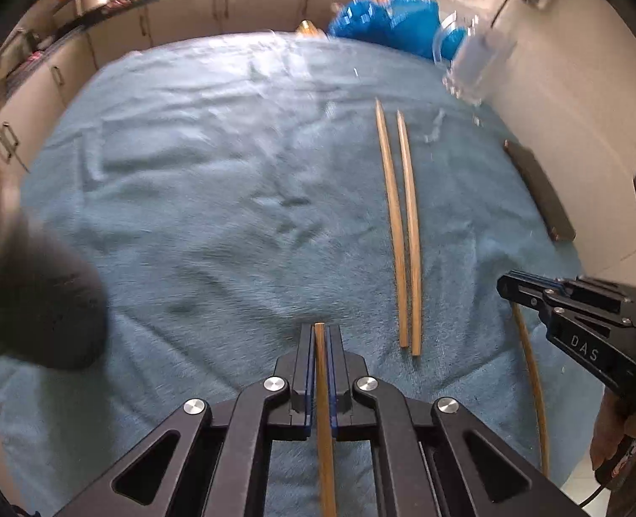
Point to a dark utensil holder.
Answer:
(41, 303)

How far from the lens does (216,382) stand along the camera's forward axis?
118mm

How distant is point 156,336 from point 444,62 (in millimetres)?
514

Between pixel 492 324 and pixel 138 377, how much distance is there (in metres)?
0.24

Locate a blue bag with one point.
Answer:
[390,21]

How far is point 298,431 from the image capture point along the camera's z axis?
0.215 feet

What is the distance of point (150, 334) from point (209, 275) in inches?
1.99

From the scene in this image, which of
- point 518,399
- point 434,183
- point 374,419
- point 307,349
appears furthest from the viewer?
point 434,183

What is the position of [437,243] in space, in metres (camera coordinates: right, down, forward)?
(0.089, -0.011, 0.180)

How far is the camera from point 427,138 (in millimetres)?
235

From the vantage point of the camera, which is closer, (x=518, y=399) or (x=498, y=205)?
(x=518, y=399)

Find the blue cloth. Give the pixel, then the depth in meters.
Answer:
[222,194], 0.165 meters

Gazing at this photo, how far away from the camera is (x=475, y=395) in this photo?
0.444 ft

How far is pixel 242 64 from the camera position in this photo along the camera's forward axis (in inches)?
9.69

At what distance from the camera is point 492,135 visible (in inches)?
11.18

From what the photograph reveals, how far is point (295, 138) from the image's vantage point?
0.651ft

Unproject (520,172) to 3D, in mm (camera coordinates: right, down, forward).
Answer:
(276, -121, 260)

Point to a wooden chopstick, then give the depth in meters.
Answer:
(324, 426), 0.104 meters

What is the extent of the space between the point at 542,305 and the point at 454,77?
1.285 ft

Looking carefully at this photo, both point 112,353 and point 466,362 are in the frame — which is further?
point 466,362

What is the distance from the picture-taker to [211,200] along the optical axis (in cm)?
16.1
